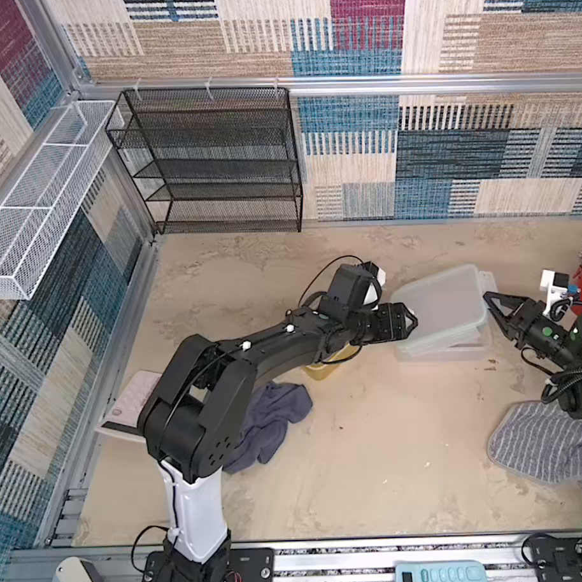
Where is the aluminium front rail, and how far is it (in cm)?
(555, 570), 74.5 cm
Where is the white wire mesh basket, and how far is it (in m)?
(14, 245), 0.734 m
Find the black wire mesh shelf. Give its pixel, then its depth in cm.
(199, 158), 111.1 cm
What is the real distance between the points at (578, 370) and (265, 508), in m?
0.560
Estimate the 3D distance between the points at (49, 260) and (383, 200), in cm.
73.8
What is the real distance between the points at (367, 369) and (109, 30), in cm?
79.5
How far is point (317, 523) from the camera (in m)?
0.798
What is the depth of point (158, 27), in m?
0.873
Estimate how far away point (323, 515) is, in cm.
80.4
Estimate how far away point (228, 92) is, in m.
0.944
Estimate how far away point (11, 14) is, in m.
0.798
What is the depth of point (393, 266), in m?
1.144
